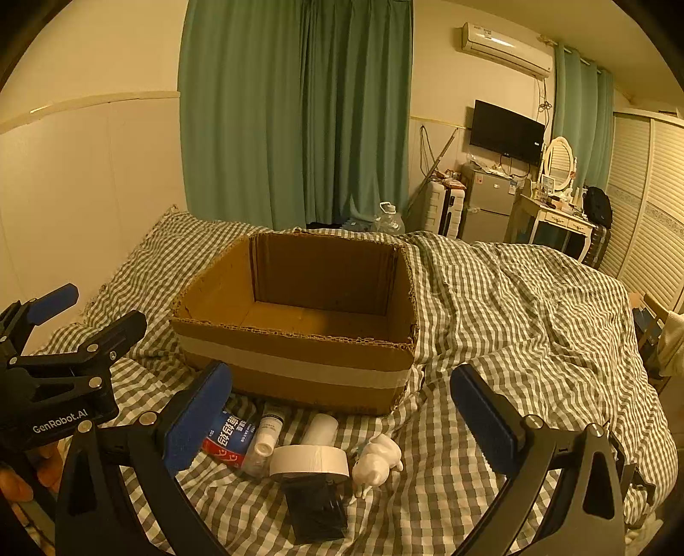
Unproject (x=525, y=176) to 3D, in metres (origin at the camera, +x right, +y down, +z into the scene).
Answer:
(1.728, -1.039, 1.879)

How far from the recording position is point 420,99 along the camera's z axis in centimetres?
180.0

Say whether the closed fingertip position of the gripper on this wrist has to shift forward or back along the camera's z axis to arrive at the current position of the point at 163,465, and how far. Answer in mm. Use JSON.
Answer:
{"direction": "back", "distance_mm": 83}

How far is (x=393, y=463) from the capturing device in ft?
0.77

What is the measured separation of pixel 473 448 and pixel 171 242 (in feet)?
2.62

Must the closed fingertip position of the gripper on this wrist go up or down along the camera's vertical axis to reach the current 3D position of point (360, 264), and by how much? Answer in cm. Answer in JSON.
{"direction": "up", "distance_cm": 7.4}

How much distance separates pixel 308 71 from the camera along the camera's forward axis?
175.3cm

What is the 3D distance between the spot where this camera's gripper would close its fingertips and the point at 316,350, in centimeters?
12.0

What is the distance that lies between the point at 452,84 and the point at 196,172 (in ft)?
7.09

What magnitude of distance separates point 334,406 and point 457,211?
6.356 ft

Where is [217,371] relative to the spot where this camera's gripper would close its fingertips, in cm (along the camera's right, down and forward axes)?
(-5.2, -0.3, -3.5)

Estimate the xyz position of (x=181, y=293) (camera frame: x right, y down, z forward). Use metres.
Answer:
(-0.196, 0.007, 0.281)

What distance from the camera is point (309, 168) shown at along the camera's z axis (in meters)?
2.27

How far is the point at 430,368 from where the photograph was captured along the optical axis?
394 millimetres

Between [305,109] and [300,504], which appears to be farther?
[305,109]

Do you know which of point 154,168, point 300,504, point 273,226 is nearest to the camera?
point 300,504

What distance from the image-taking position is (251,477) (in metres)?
0.23

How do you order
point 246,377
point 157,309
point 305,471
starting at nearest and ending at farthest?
point 305,471
point 246,377
point 157,309

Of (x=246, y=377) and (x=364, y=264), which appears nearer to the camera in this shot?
(x=246, y=377)

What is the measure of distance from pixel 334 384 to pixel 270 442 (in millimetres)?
95

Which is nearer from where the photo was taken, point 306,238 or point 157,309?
point 306,238

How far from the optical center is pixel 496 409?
7.2cm

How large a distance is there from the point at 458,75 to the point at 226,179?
6.936ft

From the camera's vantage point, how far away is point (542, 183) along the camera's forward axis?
5.724ft

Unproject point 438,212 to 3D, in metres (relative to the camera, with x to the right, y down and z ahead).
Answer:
(0.748, -0.579, 1.889)

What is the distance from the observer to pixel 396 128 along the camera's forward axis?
6.439 ft

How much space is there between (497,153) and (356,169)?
52.32 inches
